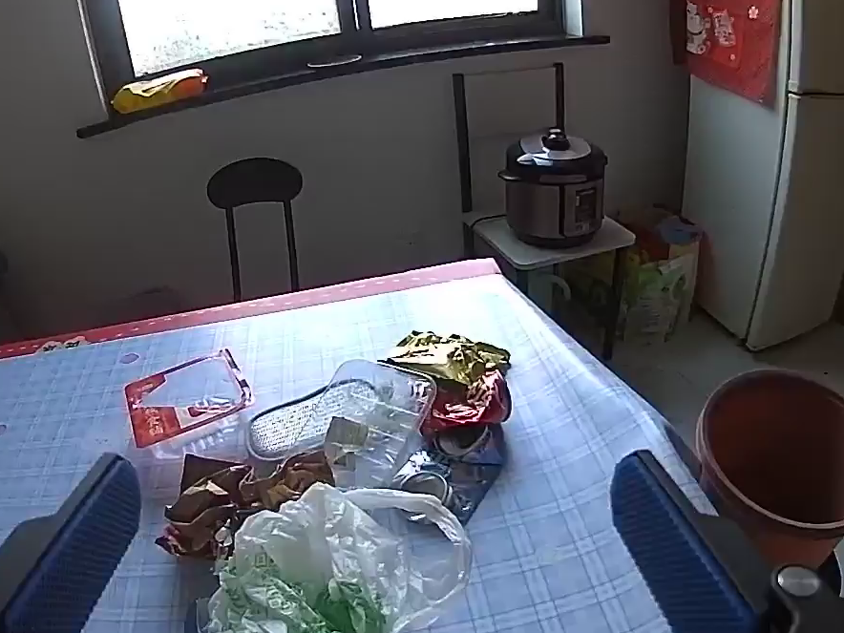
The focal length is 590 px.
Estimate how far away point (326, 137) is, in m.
1.607
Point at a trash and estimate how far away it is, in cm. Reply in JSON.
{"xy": [316, 595], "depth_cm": 38.0}
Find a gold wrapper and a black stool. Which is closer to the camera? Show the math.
Gold wrapper: pixel (453, 358), depth ~ 63.7 cm
Black stool: pixel (246, 181), depth ~ 142.9 cm
Depths: 63.7 < 142.9
Closer: gold wrapper
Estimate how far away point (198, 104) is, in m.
1.443
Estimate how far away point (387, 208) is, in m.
1.773
